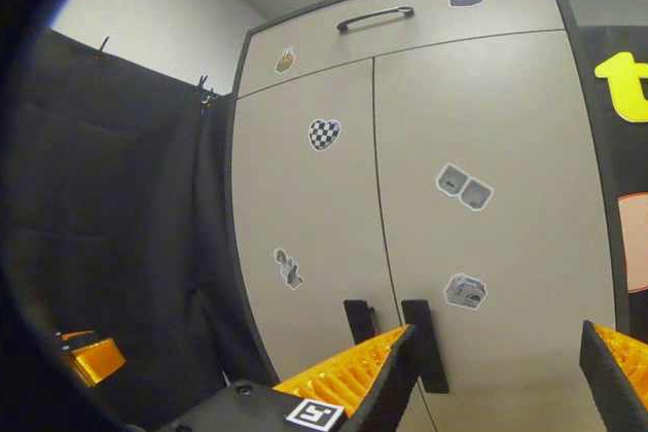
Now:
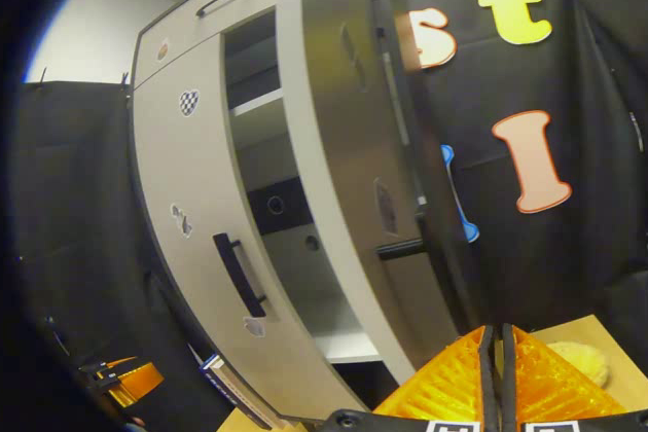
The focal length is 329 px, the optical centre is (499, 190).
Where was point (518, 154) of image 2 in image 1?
[627, 235]
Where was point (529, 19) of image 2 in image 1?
[642, 95]
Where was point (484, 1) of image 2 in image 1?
[601, 72]
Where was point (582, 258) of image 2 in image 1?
out of view
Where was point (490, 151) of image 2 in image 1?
hidden
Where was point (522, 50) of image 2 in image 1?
[635, 128]
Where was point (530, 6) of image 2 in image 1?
[643, 82]
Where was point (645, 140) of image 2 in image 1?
out of view
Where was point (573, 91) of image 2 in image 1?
out of view
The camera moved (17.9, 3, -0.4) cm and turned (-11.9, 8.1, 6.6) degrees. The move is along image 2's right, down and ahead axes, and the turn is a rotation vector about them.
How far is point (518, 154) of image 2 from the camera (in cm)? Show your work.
Match in image 1: (627, 235)
Lens distortion: too large to triangulate
Depth by eye ~ 91.6 cm
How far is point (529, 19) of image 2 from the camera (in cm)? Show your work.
Match in image 1: (642, 95)
Lens distortion: too large to triangulate
Depth by eye ~ 89.8 cm
